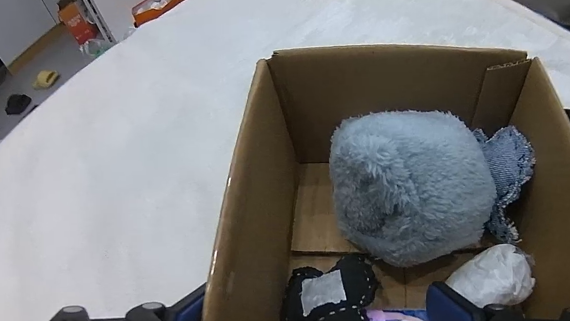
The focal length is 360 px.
Q1. Suppose the image were accidentally flipped top-to-bottom. On which side of centre would the fluffy blue plush near 407,192 then be, left or right?
A1. Right.

Q2. If the image is covered over from the top downward, is the black stitched plush near 330,313 hidden before the fluffy blue plush near 407,192?
A2. No.

